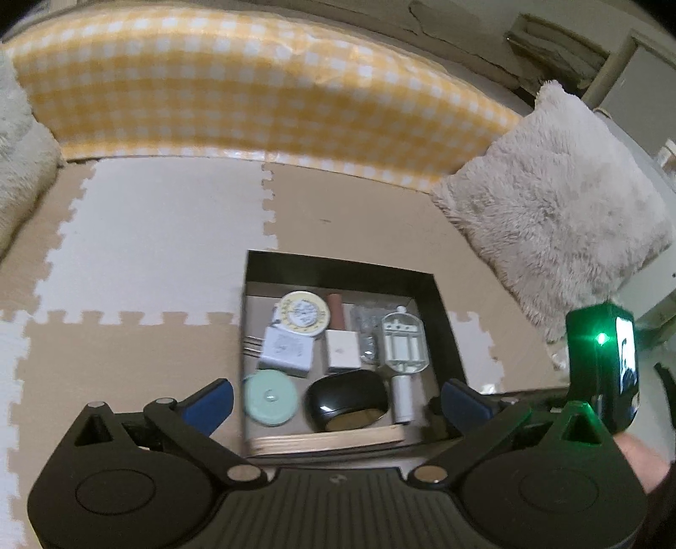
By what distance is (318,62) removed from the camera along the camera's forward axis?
1.033ft

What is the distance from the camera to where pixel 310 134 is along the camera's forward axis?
0.432 metres

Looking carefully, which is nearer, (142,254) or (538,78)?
(142,254)

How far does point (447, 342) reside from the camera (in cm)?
29.6

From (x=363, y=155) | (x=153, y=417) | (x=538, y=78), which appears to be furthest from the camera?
(x=538, y=78)

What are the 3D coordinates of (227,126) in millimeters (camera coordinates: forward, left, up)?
(389, 161, 268)

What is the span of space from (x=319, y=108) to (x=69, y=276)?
1.270 feet

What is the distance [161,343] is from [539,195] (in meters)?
0.538

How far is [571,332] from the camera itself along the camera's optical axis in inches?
5.57

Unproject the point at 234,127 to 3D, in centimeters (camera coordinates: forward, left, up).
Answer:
(39.4, 15.2, 26.7)

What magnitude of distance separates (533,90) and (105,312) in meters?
2.138

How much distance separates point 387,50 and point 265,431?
1.809 feet

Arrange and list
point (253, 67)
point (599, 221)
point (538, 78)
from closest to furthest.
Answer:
1. point (253, 67)
2. point (599, 221)
3. point (538, 78)

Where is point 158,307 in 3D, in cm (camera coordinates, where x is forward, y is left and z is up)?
(27.8, 17.7, 0.0)

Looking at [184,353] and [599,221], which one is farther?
[599,221]

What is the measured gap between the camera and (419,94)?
373mm

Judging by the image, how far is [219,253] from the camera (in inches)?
13.29

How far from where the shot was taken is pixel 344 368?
286mm

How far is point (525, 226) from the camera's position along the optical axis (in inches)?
16.47

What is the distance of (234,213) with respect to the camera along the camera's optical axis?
0.378 metres

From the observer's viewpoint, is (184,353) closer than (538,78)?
Yes

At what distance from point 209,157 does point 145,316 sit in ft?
0.956

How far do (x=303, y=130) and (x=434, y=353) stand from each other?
36.6 cm
